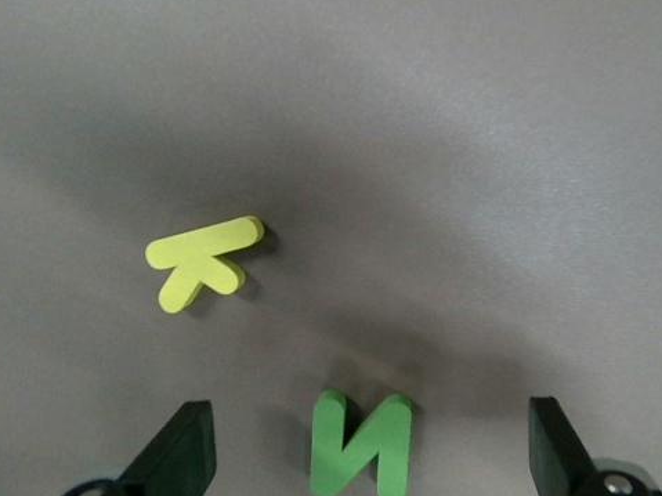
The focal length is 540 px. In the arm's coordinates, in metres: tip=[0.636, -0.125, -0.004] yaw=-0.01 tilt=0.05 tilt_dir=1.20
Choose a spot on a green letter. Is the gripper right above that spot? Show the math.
Green letter: pixel (384, 433)
Where the gripper would land: (372, 408)
Gap right in the image: about 0.004 m
Gap up in the image: about -0.005 m
Image right, in the arm's axes = (cos(yaw), sin(yaw)) = (cos(-0.01), sin(-0.01)) = (1.000, -0.010)
Image up, in the arm's axes = (-sin(yaw), cos(yaw)) = (0.010, 1.000)
Move = gap right * image right + gap up * image up = 0.004 * (1.000, -0.010) + (-0.005) * (0.010, 1.000) = (0.004, -0.005) m
New position = tip + move = (0.636, -0.125) + (0.004, -0.005) = (0.640, -0.130) m
Length of the move = sqrt(0.004^2 + (-0.005)^2) = 0.006 m
Lined up (within 0.02 m)? 0.006 < 0.02, so yes
